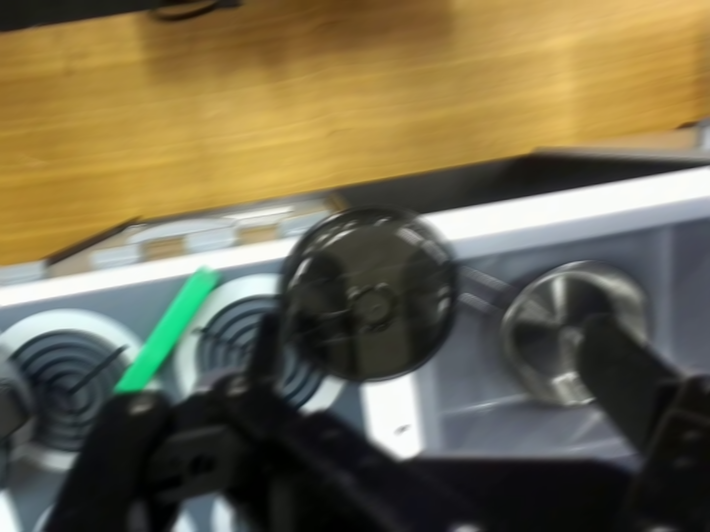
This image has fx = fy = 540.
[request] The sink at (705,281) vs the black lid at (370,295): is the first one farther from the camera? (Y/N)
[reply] Y
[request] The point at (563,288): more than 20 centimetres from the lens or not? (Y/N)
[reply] Y
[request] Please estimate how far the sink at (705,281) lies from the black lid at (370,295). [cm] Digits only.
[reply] 28.4
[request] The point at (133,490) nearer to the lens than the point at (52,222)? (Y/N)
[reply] Y
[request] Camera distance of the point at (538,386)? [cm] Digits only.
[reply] 45.9
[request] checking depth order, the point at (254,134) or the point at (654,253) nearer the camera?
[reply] point at (654,253)
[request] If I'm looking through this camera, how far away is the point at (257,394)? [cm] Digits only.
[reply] 11.2
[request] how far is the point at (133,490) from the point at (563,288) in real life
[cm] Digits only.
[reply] 41.8
